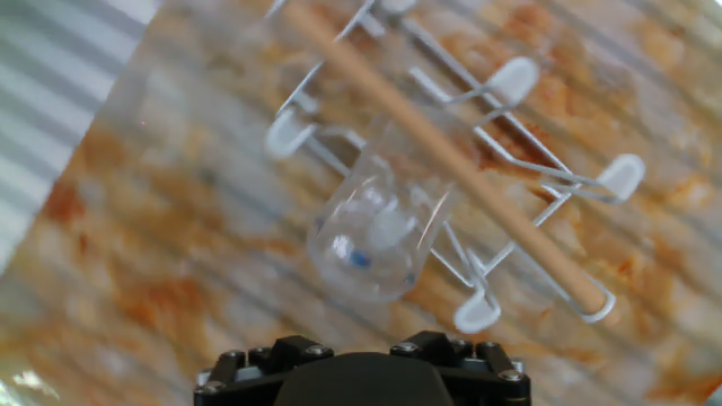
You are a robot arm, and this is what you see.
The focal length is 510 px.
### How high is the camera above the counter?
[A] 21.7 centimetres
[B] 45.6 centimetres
[B]

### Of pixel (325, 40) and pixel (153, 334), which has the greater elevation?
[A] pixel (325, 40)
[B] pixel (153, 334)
[A]

